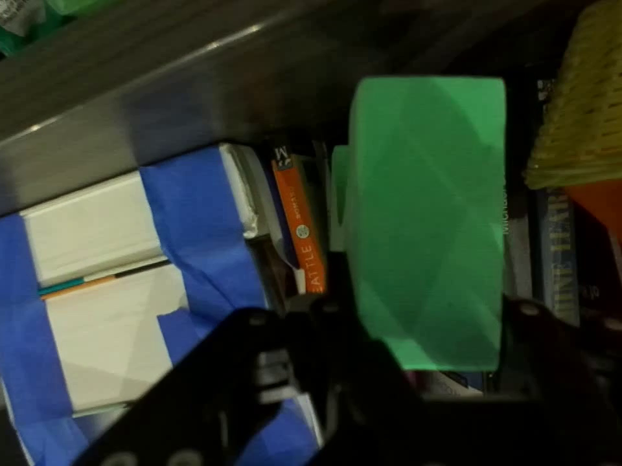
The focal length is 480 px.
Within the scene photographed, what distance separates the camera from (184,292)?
0.255m

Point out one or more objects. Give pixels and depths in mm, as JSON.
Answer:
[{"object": "green block", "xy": [429, 195], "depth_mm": 117}]

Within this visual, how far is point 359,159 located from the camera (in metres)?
0.118

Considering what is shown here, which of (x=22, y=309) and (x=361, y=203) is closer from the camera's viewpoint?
(x=361, y=203)

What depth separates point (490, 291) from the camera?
0.118 metres

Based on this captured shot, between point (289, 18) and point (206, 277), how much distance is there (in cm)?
15.5

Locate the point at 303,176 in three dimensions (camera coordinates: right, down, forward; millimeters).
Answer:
(-4, -33, 273)

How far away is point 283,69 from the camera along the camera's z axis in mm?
161

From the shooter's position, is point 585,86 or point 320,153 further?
point 320,153

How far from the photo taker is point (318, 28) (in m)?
0.136

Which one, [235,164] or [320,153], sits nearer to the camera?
[235,164]

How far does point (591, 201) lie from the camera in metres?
0.201

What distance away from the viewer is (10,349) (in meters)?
0.288

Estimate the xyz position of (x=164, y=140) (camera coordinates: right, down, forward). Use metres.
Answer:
(-0.065, -0.041, 0.211)

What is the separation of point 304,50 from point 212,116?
0.059 meters

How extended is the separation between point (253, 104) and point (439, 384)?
0.212 m

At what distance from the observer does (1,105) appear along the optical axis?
0.159 m

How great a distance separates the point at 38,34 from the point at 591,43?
347mm
